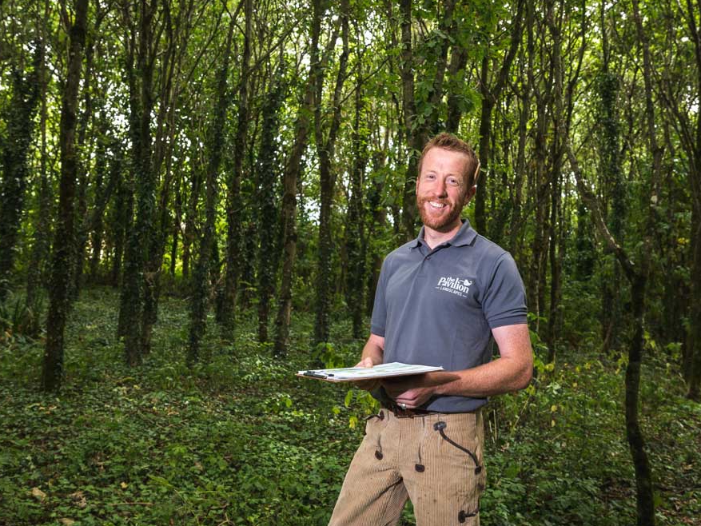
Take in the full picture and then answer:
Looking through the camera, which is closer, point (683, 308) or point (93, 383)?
point (93, 383)

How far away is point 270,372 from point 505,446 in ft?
15.7

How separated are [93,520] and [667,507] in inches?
213

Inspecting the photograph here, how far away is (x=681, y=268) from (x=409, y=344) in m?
14.3

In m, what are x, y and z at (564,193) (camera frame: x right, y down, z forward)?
(9.28, -3.03, 25.78)

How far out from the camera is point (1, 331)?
11.5 meters

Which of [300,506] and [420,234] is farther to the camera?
[300,506]

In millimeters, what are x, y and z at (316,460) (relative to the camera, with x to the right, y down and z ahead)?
(-379, 2153, 6318)

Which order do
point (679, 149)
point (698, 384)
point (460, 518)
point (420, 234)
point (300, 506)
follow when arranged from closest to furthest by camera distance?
point (460, 518)
point (420, 234)
point (300, 506)
point (698, 384)
point (679, 149)

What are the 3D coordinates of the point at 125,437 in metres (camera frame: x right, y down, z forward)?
(-2.51, 1.95, 6.39)

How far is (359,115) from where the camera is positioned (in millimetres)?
17499

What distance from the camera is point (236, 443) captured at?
6550 mm

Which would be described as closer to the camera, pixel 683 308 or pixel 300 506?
pixel 300 506

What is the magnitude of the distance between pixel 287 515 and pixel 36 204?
25292 mm

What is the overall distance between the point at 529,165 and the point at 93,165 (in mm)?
18518

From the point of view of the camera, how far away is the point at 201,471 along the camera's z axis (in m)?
5.81

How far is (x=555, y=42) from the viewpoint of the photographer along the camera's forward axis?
6.15 m

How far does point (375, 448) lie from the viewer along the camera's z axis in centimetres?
248

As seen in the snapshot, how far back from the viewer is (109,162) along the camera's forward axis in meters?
20.7

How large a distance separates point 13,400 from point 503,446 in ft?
20.6

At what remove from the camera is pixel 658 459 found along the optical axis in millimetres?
7468

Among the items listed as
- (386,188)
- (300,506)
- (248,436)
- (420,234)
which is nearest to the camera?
(420,234)

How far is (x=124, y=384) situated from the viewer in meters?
9.25
